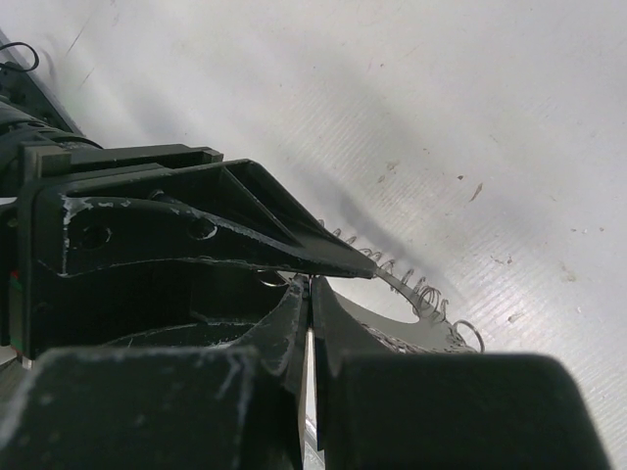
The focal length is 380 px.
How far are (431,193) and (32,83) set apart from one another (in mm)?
446

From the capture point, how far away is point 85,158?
0.397 feet

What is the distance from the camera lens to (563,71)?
0.267 meters

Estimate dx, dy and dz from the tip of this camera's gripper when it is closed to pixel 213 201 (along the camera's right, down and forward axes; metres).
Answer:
(-0.042, -0.033, 0.015)

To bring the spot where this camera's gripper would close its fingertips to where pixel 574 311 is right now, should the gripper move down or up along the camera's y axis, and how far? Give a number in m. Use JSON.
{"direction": "down", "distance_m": 0.035}

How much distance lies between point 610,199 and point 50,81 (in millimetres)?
546

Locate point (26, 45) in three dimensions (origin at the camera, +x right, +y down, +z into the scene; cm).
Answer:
(-32.3, -21.6, 42.4)

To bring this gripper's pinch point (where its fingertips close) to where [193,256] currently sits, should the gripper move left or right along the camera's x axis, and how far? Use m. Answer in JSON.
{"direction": "left", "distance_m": 0.041}

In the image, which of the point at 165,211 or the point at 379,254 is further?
the point at 379,254

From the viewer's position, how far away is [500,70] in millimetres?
280

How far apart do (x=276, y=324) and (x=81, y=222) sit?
2.28 inches

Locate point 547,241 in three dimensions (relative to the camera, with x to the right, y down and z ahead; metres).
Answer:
(0.168, 0.003, 0.274)

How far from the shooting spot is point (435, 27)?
0.293 meters

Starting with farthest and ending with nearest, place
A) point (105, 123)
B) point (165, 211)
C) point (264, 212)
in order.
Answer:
point (105, 123), point (264, 212), point (165, 211)

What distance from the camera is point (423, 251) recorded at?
30.1 cm

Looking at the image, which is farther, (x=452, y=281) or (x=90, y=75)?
(x=90, y=75)

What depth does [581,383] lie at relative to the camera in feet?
0.884

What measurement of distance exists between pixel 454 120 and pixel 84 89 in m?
0.379

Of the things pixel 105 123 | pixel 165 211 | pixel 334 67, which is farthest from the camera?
pixel 105 123

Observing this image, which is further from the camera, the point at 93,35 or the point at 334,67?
the point at 93,35

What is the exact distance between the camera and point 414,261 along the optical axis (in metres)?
0.304

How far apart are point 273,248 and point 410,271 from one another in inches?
7.36

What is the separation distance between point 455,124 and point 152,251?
0.250m

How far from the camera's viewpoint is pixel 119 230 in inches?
4.35

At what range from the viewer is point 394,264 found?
0.309 metres

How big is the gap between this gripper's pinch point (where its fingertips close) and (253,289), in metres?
0.035

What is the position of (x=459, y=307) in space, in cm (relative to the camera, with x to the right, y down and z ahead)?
(11.2, 5.4, 29.4)
